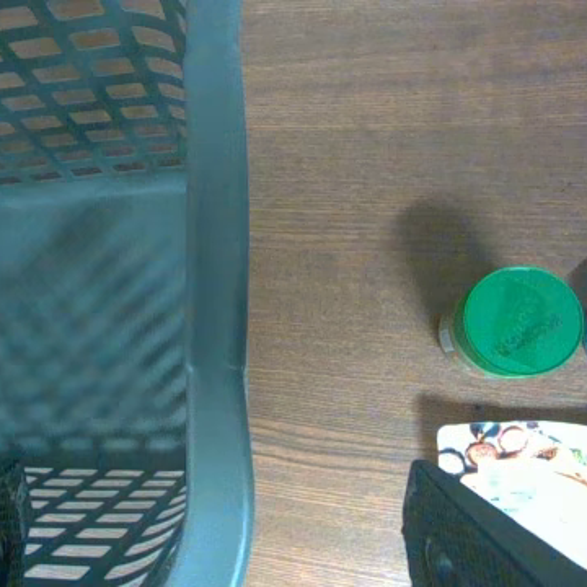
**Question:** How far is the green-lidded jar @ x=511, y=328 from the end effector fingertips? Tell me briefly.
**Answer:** Roughly 27.8 centimeters.

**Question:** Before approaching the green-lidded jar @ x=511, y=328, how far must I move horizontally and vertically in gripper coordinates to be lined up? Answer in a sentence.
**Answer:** It's 17.2 centimeters right and 7.8 centimeters down.

